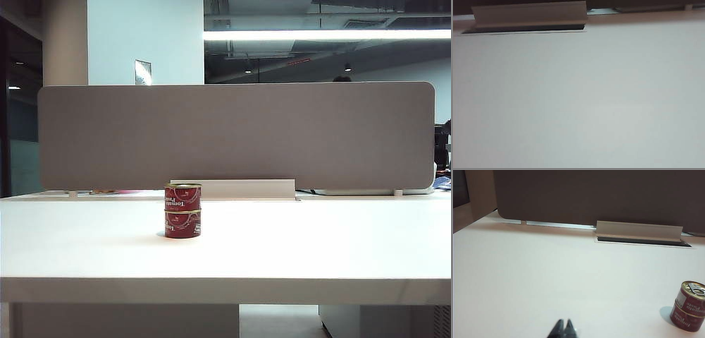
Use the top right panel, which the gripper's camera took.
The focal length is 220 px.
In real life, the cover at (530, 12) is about 37.4 centimetres long.
